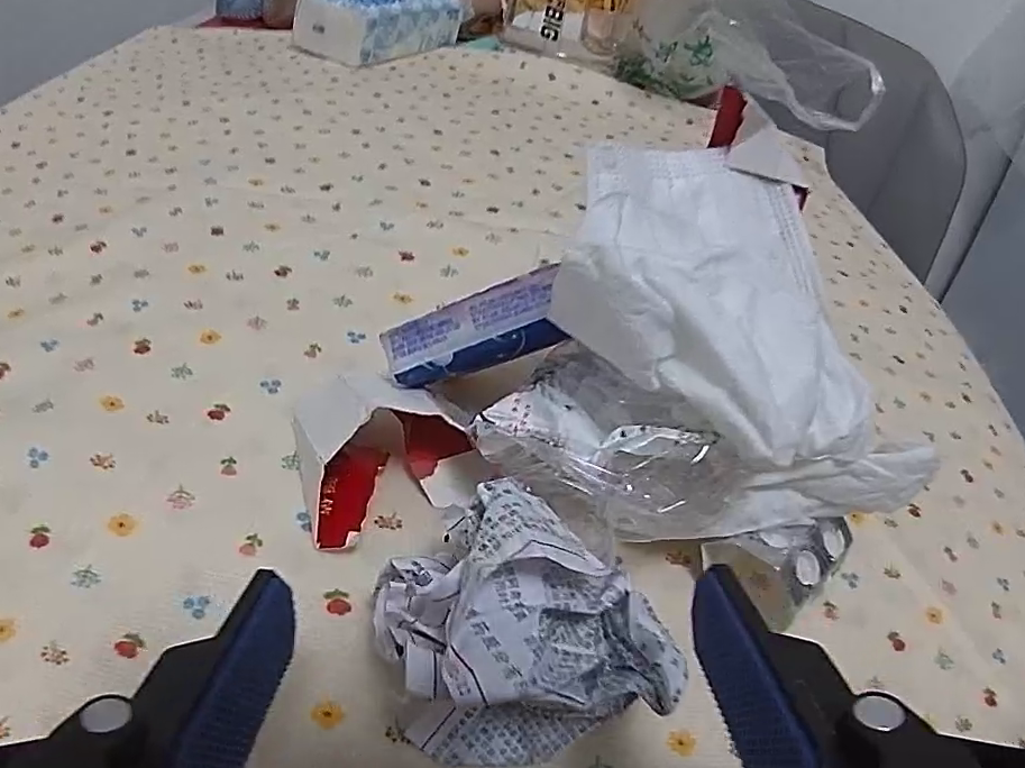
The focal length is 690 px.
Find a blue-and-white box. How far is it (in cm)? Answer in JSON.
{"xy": [468, 339], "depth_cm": 19.9}
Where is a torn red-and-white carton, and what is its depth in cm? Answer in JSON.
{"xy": [356, 468], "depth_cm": 20.3}
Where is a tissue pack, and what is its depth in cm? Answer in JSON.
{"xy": [378, 14], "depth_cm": 50.4}
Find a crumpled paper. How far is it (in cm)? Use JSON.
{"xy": [524, 637], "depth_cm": 11.1}
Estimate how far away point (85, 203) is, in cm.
29.8
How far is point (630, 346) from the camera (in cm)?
16.4
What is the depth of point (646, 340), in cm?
15.9
